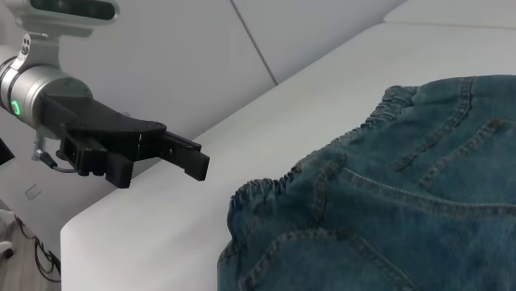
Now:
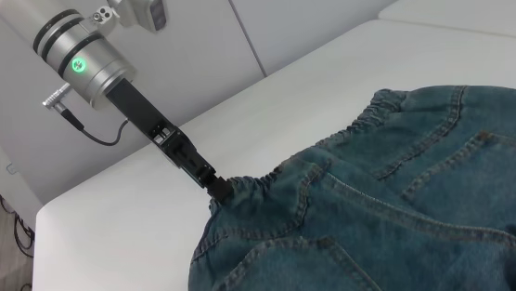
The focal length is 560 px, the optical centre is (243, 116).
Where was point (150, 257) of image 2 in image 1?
[175, 261]
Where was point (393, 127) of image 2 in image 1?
[406, 121]
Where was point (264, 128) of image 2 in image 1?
[278, 133]
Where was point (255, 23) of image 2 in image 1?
[264, 33]
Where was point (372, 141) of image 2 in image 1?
[386, 136]
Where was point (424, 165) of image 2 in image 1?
[438, 154]
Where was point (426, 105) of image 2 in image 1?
[436, 98]
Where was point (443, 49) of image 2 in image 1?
[450, 46]
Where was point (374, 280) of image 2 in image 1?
[396, 263]
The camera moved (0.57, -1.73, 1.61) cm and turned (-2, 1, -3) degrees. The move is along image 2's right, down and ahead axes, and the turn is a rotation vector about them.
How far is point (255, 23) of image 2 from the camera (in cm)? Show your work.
Same point in image 1: (264, 33)
Lens distortion: small
With the camera's turn undone = (264, 33) rotated by (2, -1, 3) degrees = (259, 14)
Parallax in y = 14 - 23 = -9 px, too small to triangulate
Estimated depth ≈ 86.5 cm
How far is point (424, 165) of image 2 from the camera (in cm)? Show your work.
Same point in image 1: (438, 154)
Lens distortion: small
With the camera's turn undone = (438, 154) rotated by (2, -1, 3) degrees = (425, 144)
Parallax in y = 144 - 165 = -21 px
Pixels from centre = 144 - 116 = 28 px
Depth = (focal length * move down - pixels from centre * move ahead) / parallax = (560 * (-1.73) - 28 * 1.61) / (-21) = (-968.8 - 45.08) / (-21) = -1013.88 / (-21) = 48.3 cm
